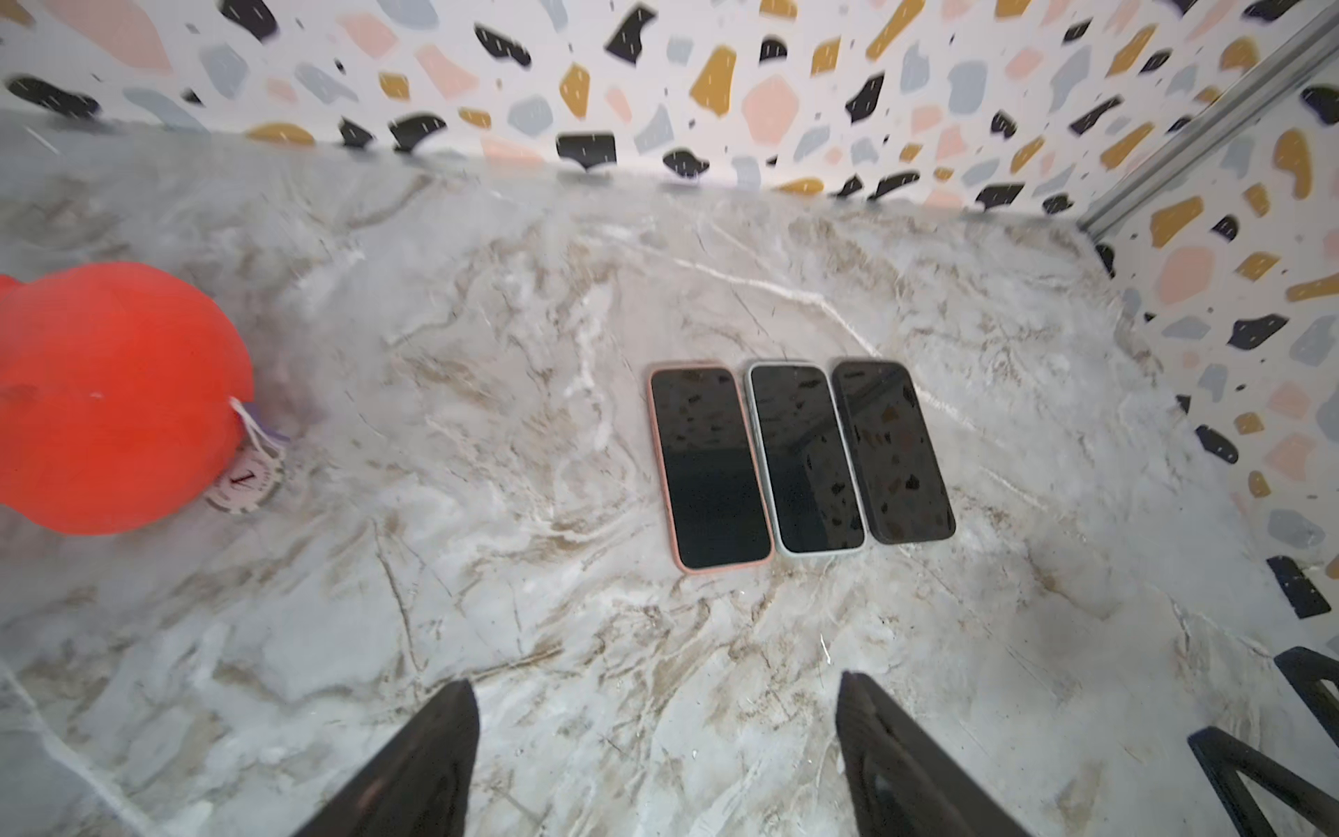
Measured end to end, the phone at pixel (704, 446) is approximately 147 mm.
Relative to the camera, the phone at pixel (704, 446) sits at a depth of 356 mm.
